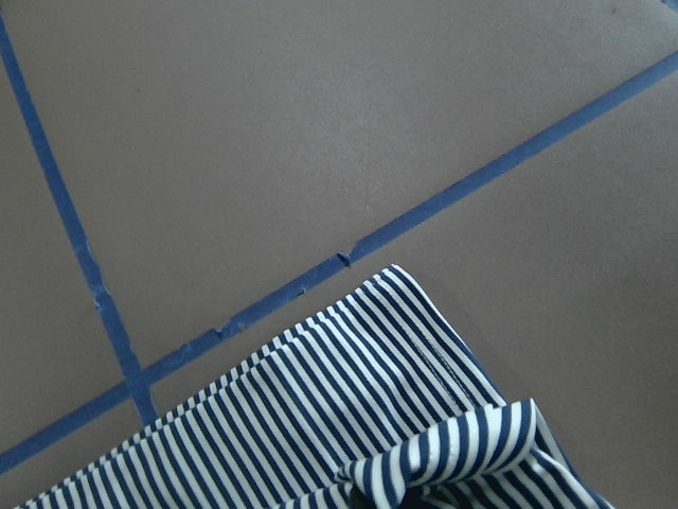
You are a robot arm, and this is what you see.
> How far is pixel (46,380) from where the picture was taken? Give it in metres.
Roughly 0.262 metres.
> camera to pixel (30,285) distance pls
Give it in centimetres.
Its depth is about 28.6 centimetres.
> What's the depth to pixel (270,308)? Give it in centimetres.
About 26.3 centimetres from the camera.
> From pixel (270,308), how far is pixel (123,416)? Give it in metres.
They're about 0.092 metres apart.
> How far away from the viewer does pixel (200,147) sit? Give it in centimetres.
I'd say 31.2 centimetres.
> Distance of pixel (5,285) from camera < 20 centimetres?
no
